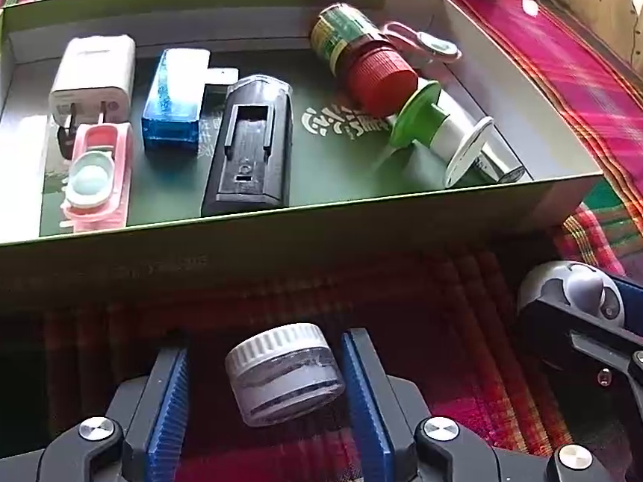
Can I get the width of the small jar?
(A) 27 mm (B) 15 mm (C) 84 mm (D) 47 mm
(A)
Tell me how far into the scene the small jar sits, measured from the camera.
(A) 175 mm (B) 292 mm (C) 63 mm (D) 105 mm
(D)
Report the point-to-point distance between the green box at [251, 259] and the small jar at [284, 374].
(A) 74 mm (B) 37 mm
(B)
